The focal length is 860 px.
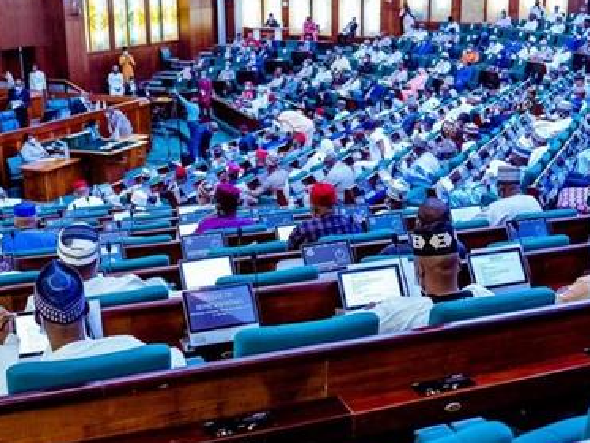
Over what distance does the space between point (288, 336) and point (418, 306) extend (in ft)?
2.00

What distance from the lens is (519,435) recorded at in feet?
9.39

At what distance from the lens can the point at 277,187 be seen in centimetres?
955

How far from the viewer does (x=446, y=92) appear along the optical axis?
572 inches

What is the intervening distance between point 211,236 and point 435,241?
2041 mm

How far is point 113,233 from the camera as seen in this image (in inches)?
271

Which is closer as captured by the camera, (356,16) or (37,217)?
(37,217)

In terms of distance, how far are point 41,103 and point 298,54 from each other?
703 cm

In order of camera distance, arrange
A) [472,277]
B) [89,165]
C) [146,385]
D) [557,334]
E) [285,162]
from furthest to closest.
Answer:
[89,165]
[285,162]
[472,277]
[557,334]
[146,385]

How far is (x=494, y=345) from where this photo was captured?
3085 mm

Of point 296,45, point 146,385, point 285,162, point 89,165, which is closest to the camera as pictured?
point 146,385

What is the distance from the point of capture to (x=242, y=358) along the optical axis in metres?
2.82

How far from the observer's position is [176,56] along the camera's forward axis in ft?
74.2

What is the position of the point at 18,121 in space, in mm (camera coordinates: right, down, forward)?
(-4891, -1780, 15434)

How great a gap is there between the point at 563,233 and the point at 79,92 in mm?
14755

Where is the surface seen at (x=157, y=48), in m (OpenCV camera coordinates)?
(-3.48, -4.40, 21.96)

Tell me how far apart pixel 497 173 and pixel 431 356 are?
11.9 ft

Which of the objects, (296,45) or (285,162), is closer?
(285,162)

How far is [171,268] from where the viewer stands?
15.3 ft

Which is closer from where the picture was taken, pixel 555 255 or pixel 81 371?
pixel 81 371

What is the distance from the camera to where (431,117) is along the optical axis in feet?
38.5

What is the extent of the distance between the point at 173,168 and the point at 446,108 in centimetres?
428

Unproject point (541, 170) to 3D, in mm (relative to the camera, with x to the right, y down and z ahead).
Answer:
(2093, -436, 7173)
